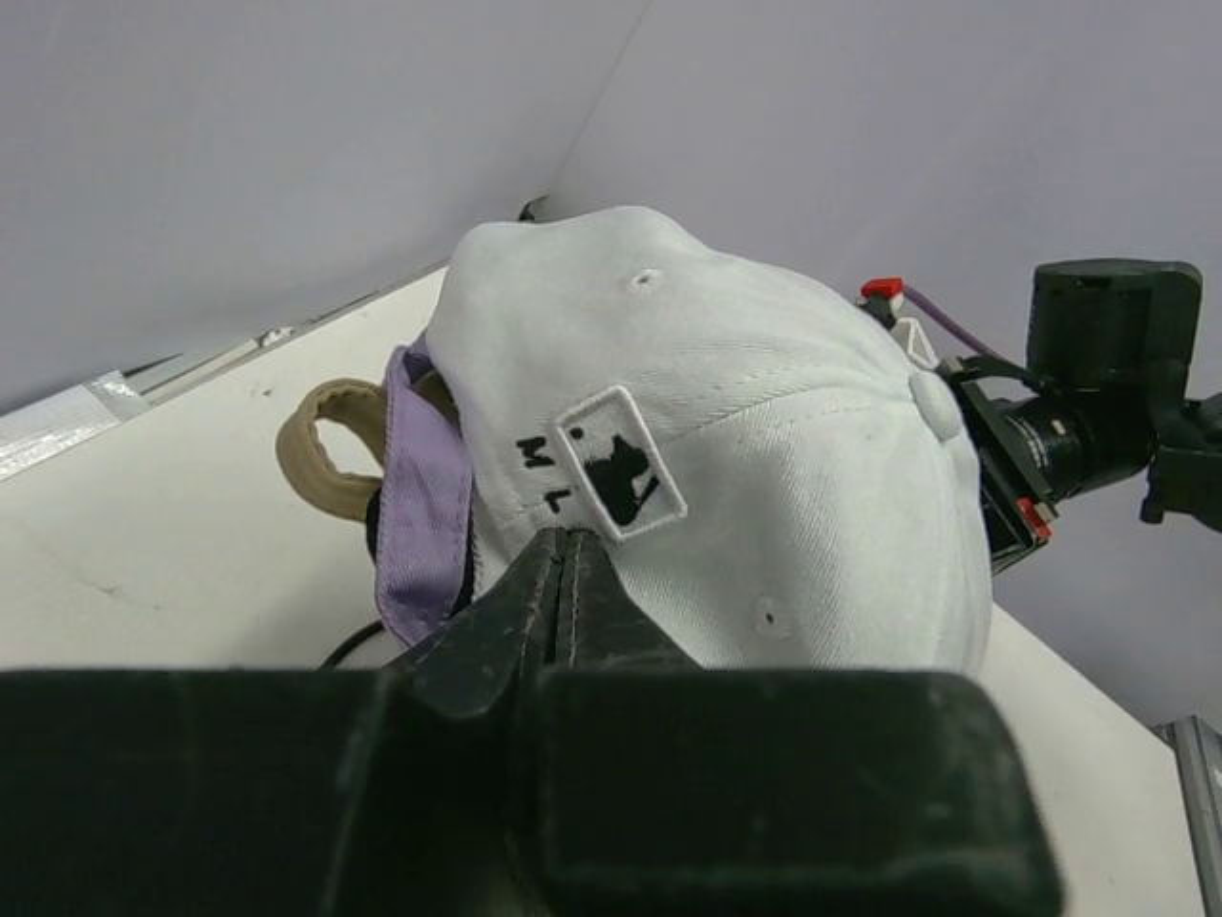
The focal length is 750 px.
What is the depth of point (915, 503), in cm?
15.2
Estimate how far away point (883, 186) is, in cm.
56.1
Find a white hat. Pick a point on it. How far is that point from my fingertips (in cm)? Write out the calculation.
Where the fingertips would meet: pixel (569, 550), depth ≈ 14.9 cm
White hat: pixel (680, 400), depth ≈ 14.6 cm
Forward = object depth - fingertip depth = 14.6 - 14.9 = -0.3 cm
Right of the fingertips ≈ 2.2 cm
Down from the fingertips ≈ -2.9 cm
Total distance = √(forward² + right² + down²) = √((-0.3)² + 2.2² + (-2.9)²) = 3.7 cm
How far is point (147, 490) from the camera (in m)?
0.334
